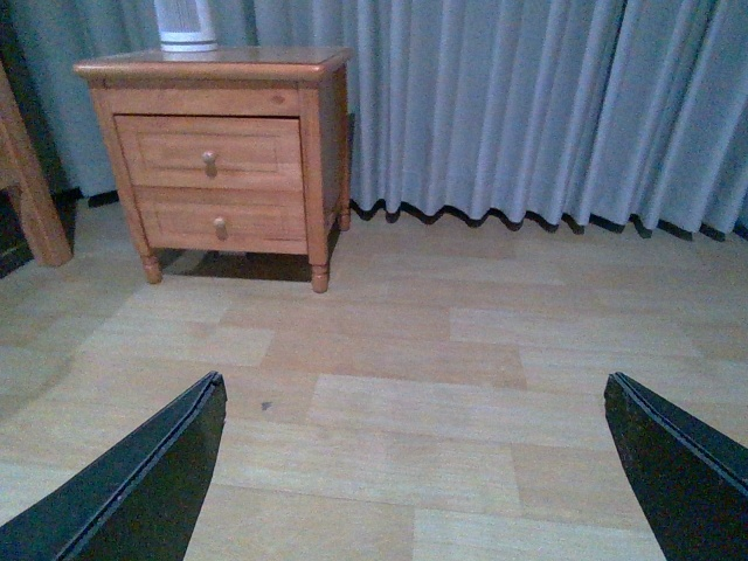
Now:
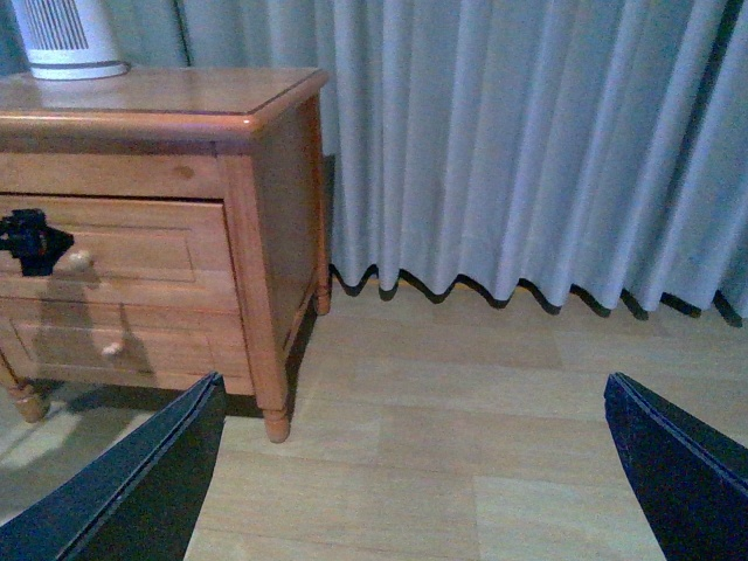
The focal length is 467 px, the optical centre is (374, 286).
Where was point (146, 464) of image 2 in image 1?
on the gripper
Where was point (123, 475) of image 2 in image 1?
on the gripper
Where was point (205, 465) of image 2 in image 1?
on the gripper
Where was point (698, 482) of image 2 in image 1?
on the gripper
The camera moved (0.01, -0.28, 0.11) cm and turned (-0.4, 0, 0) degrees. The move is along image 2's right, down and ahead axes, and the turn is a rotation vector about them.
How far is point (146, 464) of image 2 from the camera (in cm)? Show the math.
Match in image 1: it moves with the camera, so can't triangulate
Depth by eye ≈ 7.2 cm
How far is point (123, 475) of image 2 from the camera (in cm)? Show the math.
Match in image 1: it moves with the camera, so can't triangulate
Depth by eye ≈ 6.9 cm
